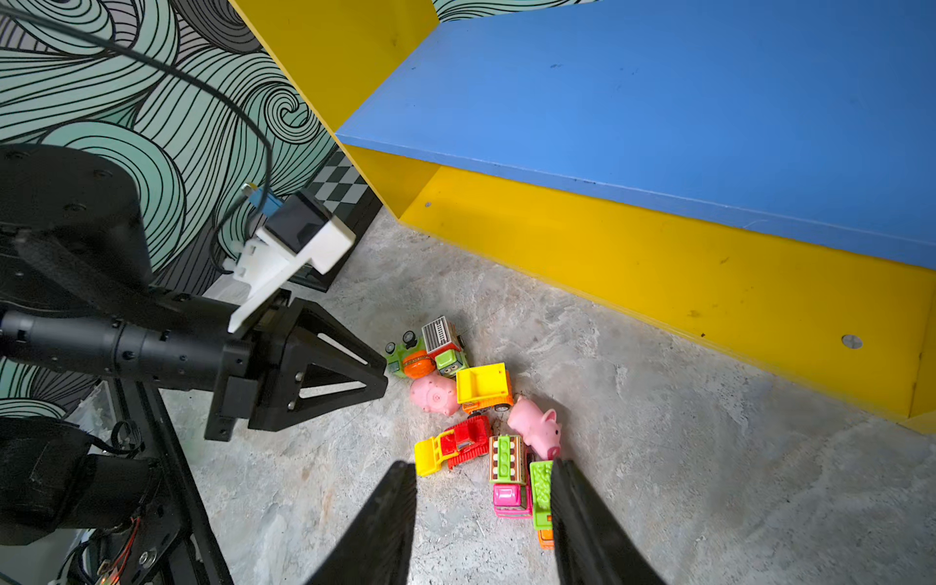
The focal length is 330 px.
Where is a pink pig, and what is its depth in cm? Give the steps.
Pixel: (534, 423)
Opposite edges: (524, 441), (554, 410)
Size in the image = sqrt((554 - 524)**2 + (441 - 410)**2) = 43 px
Real size ~ 3.0 cm
Depth = focal length * real size / size in the image = 330 * 3.0 / 43 = 23.0 cm
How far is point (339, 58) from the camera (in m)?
0.34
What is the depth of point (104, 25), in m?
0.45
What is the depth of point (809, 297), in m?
0.23
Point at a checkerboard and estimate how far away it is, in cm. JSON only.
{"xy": [339, 185], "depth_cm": 51.0}
